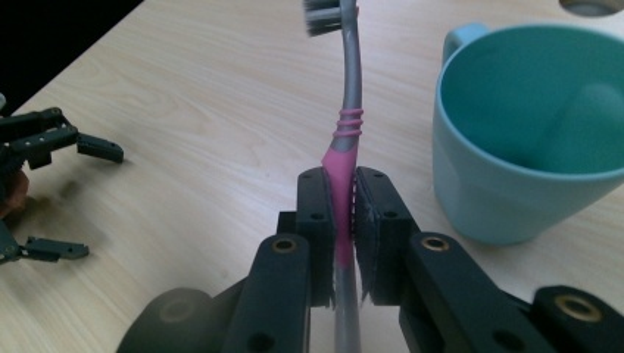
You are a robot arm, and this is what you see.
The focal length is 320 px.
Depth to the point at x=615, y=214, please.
19.6 cm
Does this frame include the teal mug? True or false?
True
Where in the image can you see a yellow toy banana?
No yellow toy banana in this image
